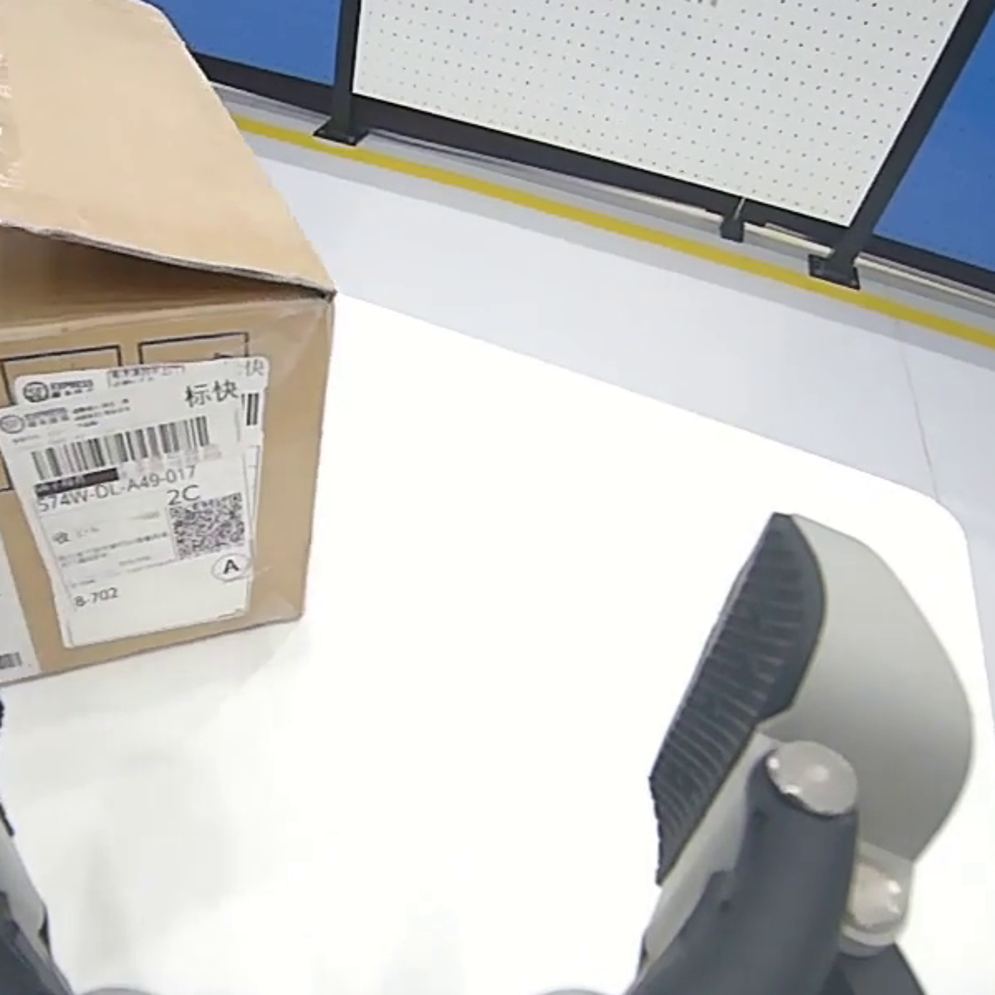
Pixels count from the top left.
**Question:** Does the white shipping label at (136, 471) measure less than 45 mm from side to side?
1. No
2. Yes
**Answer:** 1

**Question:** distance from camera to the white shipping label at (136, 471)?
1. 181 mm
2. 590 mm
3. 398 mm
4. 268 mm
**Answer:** 4

